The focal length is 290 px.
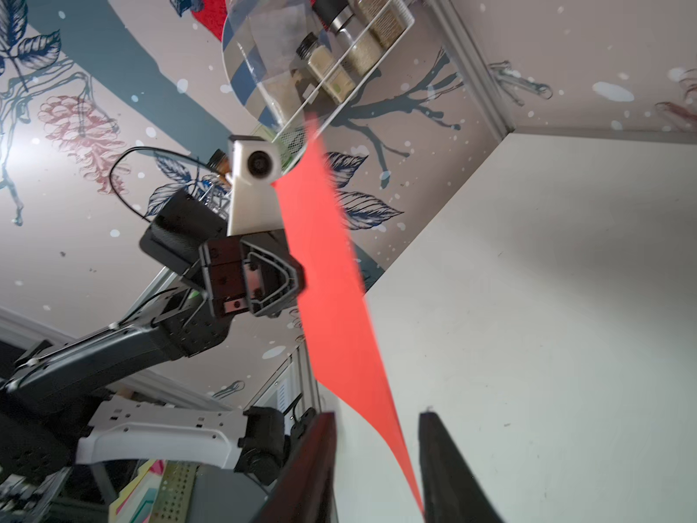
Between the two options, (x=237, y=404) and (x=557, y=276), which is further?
(x=237, y=404)

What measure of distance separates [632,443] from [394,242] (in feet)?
1.927

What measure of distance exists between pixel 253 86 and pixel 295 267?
0.421 meters

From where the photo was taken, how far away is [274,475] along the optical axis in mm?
479

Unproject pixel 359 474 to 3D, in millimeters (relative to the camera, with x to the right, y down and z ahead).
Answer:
(20, 312, 465)

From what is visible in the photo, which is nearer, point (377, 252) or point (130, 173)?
point (130, 173)

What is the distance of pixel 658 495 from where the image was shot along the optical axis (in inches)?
8.99

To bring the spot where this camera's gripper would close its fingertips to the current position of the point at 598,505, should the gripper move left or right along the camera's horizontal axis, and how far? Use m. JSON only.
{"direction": "right", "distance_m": 0.221}

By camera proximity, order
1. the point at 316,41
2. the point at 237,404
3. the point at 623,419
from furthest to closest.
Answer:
the point at 237,404, the point at 316,41, the point at 623,419

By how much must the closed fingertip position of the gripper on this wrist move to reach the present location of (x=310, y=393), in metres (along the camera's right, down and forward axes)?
(-0.090, 0.228, 0.580)

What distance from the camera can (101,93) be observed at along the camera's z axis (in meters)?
0.563

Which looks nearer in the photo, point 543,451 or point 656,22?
point 543,451

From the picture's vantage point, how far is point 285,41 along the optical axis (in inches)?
19.74

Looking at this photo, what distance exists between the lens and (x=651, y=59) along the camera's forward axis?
36.8 cm

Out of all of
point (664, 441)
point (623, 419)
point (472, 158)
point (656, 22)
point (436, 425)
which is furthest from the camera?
point (472, 158)

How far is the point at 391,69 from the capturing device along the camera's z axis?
63.1 centimetres

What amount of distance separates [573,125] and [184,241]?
27.57 inches

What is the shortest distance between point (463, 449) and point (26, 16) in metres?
0.892

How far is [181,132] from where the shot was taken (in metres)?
0.609

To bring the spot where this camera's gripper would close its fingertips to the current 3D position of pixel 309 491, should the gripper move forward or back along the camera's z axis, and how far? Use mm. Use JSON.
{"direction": "back", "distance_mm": 26}

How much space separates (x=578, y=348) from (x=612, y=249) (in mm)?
135

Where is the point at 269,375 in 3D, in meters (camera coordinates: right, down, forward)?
(-0.218, 0.302, 0.860)

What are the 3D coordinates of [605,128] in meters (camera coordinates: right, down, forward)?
(0.470, -0.226, 0.492)

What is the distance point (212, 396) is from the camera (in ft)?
2.774

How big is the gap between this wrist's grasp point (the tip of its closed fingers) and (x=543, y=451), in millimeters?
324

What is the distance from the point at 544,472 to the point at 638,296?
0.212 m

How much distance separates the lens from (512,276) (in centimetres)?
45.0
